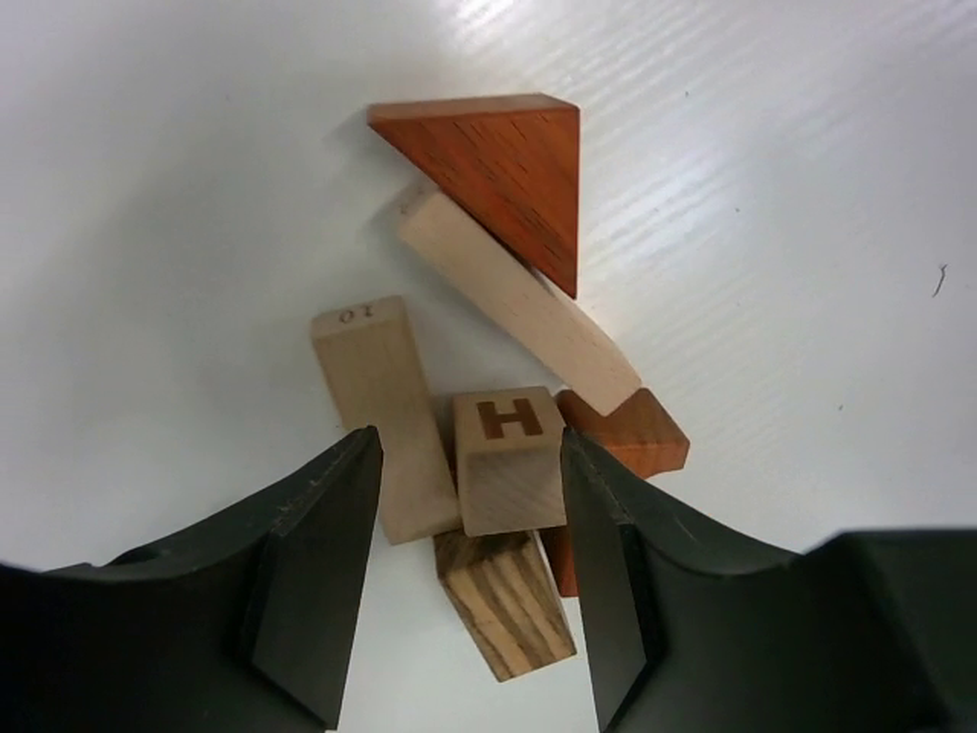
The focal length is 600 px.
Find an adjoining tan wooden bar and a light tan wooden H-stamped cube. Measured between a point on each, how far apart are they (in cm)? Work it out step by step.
Adjoining tan wooden bar: at (377, 410), depth ≈ 15.9 cm
Light tan wooden H-stamped cube: at (513, 466), depth ≈ 15.9 cm
Difference across the image ≈ 3.9 cm
Depth difference = 15.9 - 15.9 = 0.0 cm
Straight-line distance = √(difference across the image² + depth difference²) = √(3.9² + 0.0²) = 3.9 cm
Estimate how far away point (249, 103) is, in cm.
12.9
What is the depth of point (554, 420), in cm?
16.7
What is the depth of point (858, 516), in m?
0.237
